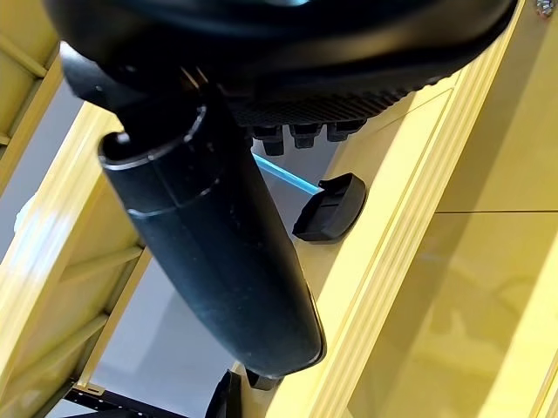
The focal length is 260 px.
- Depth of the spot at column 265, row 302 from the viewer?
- Around 7.0 cm.
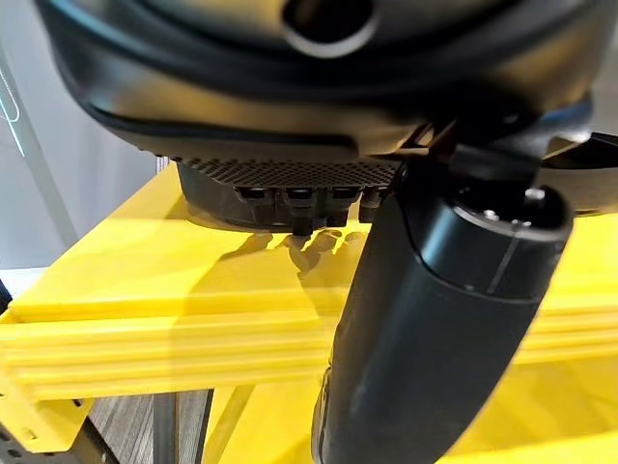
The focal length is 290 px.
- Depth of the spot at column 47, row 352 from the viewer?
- Around 14.0 cm.
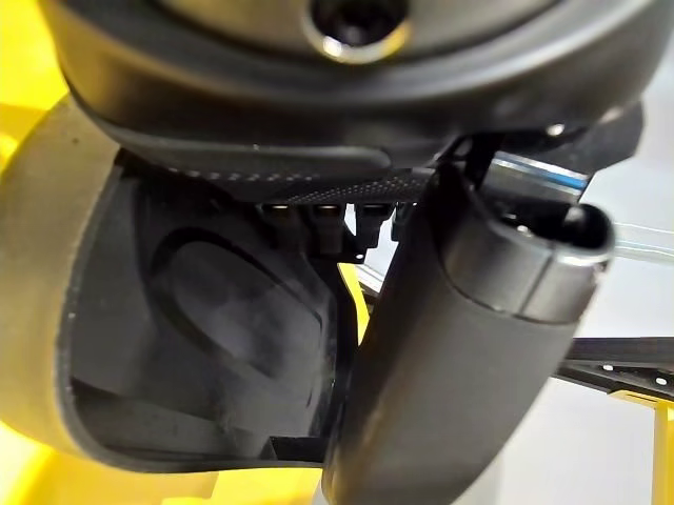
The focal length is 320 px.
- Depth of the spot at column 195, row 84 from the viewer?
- Around 4.8 cm.
